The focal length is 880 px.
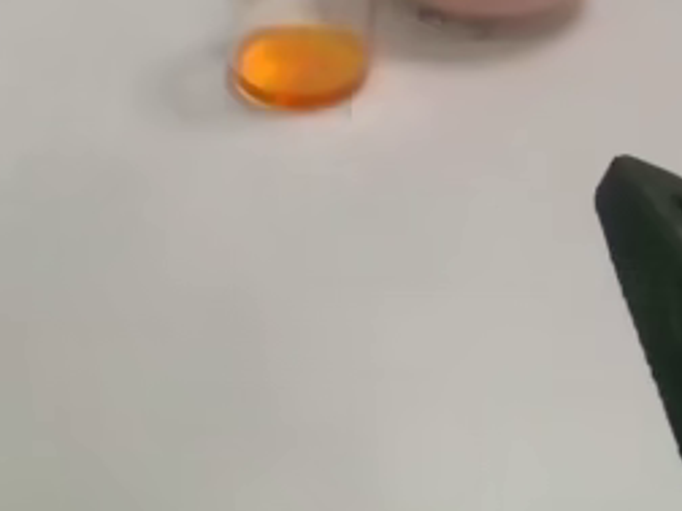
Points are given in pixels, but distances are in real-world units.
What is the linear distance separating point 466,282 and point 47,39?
0.956 feet

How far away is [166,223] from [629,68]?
250mm

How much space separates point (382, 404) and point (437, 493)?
3.8 centimetres

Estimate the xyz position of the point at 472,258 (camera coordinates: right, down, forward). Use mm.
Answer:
(52, 1, 377)

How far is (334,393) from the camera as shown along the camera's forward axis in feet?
1.079

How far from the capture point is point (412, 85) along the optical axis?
0.461 metres

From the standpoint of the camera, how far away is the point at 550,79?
1.522ft

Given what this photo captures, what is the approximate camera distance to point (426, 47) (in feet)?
1.589

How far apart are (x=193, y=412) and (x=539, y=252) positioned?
6.24 inches

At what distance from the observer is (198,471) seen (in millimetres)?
305

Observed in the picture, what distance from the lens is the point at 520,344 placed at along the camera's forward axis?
34.6 cm

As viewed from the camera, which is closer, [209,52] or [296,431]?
[296,431]

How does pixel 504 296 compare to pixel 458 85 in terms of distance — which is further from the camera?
pixel 458 85

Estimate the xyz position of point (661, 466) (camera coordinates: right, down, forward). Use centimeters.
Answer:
(10.3, 6.9, 31.3)

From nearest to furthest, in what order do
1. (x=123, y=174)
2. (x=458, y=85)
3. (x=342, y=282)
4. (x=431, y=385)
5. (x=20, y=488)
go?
(x=20, y=488), (x=431, y=385), (x=342, y=282), (x=123, y=174), (x=458, y=85)

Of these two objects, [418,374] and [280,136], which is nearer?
[418,374]

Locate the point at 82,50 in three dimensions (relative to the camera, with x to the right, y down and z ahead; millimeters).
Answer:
(-149, -118, 485)

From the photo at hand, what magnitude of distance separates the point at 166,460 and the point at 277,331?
0.070 metres

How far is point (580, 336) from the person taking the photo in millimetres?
350

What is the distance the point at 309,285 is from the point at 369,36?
157mm

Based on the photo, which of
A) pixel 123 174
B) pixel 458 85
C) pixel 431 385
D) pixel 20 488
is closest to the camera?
pixel 20 488

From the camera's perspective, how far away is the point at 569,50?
0.482 meters

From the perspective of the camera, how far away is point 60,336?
0.343 m
